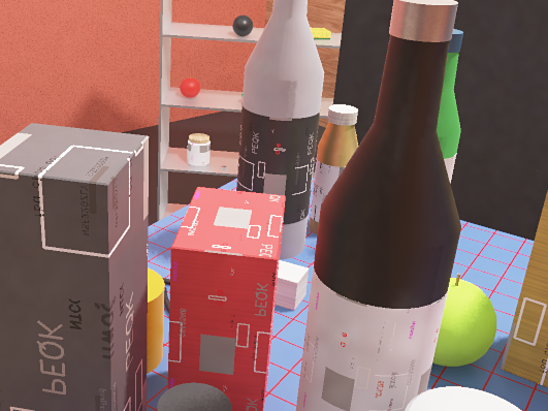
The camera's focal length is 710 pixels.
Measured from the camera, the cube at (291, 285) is 631 mm away.
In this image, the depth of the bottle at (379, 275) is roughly 368 mm.
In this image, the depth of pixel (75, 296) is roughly 364 mm.
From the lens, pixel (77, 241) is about 350 mm away.
